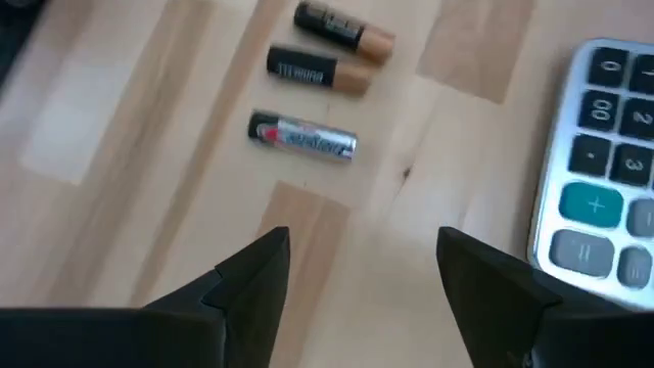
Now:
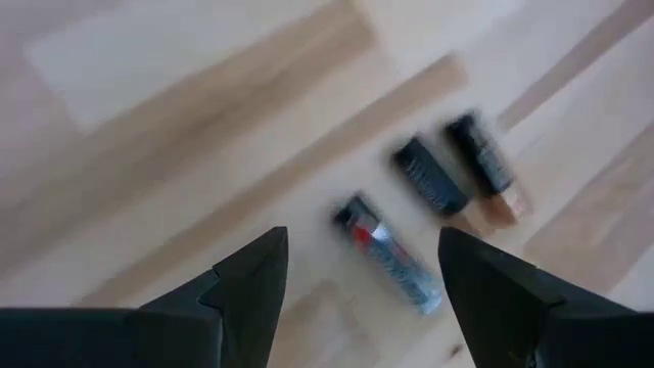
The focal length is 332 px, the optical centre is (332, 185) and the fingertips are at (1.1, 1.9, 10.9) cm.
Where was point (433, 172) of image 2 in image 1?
[299, 60]
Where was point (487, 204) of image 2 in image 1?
[359, 56]
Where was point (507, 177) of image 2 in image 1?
[357, 25]
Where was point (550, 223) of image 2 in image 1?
[431, 34]
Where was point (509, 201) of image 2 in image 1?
[371, 42]
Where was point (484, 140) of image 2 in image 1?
[323, 11]
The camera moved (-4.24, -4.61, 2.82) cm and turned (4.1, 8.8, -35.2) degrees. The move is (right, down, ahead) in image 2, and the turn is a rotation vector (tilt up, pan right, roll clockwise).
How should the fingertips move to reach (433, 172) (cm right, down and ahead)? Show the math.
Match in image 1: (299, 60)
Lens distortion: small
With the camera's turn undone = (299, 60) rotated by (-4.1, -8.8, 35.2) degrees = (322, 73)
Parallax in x = 322 - 433 = -111 px
Pixels from centre = 322 - 332 = -10 px
Depth = (focal length * move right - pixels from centre * move ahead) / parallax = (332 * (-4.24) - (-10) * 2.82) / (-111) = (-1407.68 - (-28.2)) / (-111) = -1379.48 / (-111) = 12.4 cm
Right of the camera = (x - centre x) * depth / focal length = (433 - 332) * 12.4 / 332 = 3.8 cm
Down from the camera = (y - centre y) * depth / focal length = (172 - 185) * 12.4 / 332 = -0.5 cm
From the fingertips = (right, down, depth) - fingertips = (3.8, -0.5, 12.4) - (1.1, 1.9, 10.9) = (2.7, -2.4, 1.5) cm
Is that point where the fingertips would close? no
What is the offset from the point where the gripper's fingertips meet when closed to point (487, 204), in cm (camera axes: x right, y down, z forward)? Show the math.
Match in image 1: (359, 56)
Lens distortion: small
With the camera's turn undone = (359, 56) rotated by (-4.1, -8.8, 35.2) degrees = (371, 106)
Parallax in x = 371 - 487 = -116 px
Pixels from centre = 371 - 332 = 39 px
Depth = (focal length * move right - pixels from centre * move ahead) / parallax = (332 * (-4.24) - 39 * 2.82) / (-116) = (-1407.68 - 109.98) / (-116) = -1517.66 / (-116) = 13.1 cm
Right of the camera = (x - centre x) * depth / focal length = (487 - 332) * 13.1 / 332 = 6.1 cm
Down from the camera = (y - centre y) * depth / focal length = (204 - 185) * 13.1 / 332 = 0.7 cm
From the fingertips = (right, down, depth) - fingertips = (6.1, 0.7, 13.1) - (1.1, 1.9, 10.9) = (5.0, -1.2, 2.2) cm
Is that point where the fingertips would close? no
